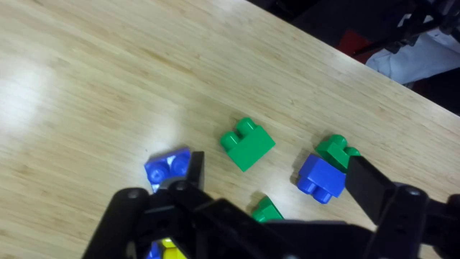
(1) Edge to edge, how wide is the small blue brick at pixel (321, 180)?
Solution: ~68 mm
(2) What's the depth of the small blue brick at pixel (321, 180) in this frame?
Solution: ~392 mm
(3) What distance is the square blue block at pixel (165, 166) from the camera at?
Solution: ~353 mm
